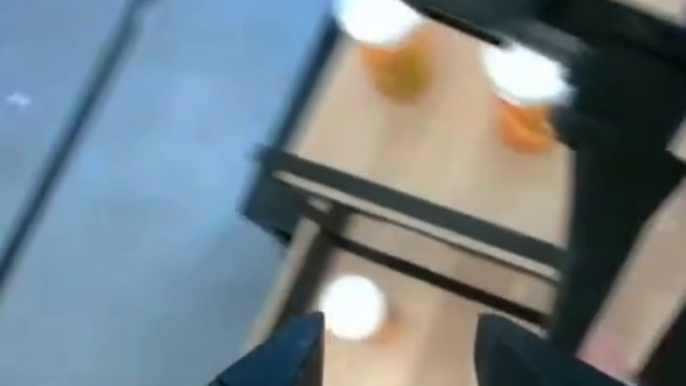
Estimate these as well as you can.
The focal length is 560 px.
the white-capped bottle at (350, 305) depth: 0.40 meters.
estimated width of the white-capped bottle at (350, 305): 0.05 meters.
